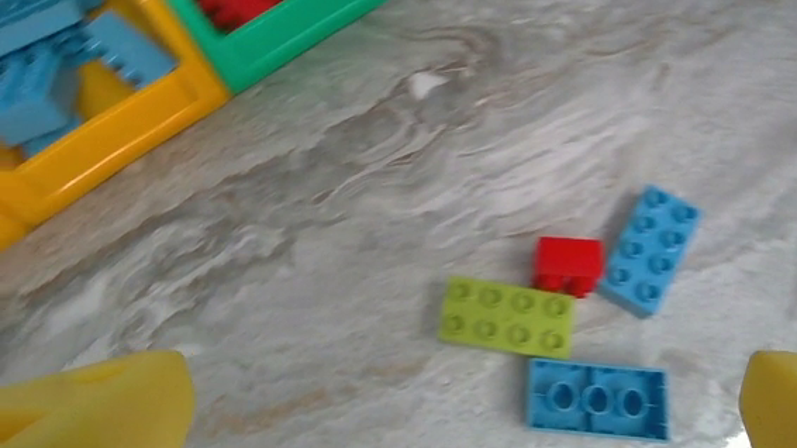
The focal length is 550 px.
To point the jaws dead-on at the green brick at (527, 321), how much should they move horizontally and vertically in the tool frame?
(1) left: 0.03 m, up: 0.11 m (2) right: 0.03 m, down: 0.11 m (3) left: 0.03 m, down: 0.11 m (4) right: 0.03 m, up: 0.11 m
2
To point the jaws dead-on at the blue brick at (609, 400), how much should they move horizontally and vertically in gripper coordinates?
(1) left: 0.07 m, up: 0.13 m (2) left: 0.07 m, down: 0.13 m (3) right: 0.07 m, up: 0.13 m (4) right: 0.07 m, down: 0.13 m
4
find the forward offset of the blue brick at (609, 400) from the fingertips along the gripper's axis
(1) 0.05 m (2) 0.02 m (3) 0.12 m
3
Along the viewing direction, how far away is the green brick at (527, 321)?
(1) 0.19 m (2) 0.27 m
2
